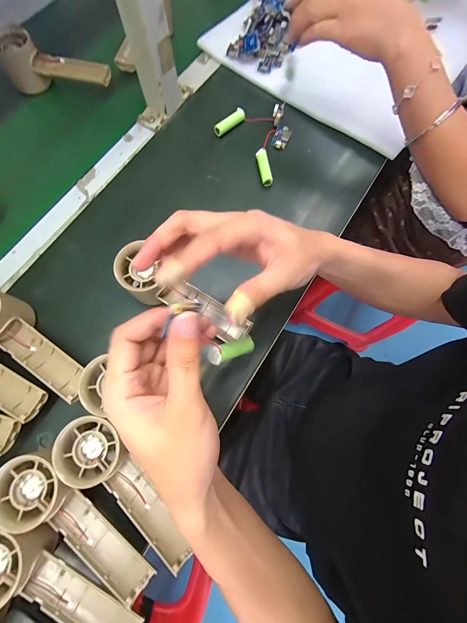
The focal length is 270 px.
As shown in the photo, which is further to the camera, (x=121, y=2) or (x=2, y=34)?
(x=2, y=34)

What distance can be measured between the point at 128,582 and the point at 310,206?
0.540 meters

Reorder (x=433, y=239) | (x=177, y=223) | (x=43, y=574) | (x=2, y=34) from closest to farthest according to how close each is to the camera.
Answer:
(x=177, y=223) → (x=43, y=574) → (x=2, y=34) → (x=433, y=239)

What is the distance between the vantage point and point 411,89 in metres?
0.300

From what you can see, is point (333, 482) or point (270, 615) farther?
point (333, 482)

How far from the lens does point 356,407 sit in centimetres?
35.6

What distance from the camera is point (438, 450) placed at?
0.223 metres

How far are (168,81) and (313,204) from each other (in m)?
0.281

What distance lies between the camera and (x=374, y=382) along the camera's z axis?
1.232 feet

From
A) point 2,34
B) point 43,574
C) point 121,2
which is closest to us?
point 43,574

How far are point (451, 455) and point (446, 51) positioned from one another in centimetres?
84.6

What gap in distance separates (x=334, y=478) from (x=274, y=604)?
0.145m

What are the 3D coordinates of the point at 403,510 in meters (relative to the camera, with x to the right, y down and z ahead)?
(0.147, 0.172, 0.229)

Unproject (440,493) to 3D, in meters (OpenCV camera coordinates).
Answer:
(0.160, 0.141, 0.205)

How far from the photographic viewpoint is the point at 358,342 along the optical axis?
99.3cm

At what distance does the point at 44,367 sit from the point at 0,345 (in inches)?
1.92

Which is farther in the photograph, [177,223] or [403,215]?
[403,215]

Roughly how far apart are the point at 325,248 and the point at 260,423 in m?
0.332

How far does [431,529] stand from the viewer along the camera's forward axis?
0.665 feet

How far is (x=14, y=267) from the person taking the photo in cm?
32.6

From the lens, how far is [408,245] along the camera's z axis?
0.566m

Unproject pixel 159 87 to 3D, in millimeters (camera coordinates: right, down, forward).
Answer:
(-99, -301, 360)

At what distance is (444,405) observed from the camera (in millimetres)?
253
